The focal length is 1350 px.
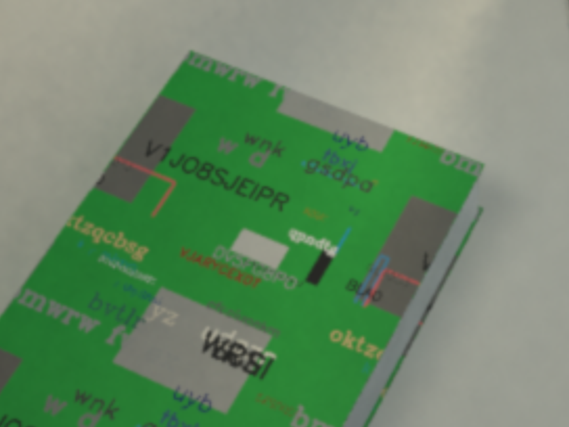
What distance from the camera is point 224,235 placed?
0.490 metres

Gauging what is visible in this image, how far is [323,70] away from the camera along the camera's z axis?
56.5cm

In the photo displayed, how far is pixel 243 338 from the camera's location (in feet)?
1.537

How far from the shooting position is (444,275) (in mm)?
507

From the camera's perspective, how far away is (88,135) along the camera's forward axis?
56.1cm

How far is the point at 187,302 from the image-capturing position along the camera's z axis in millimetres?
478
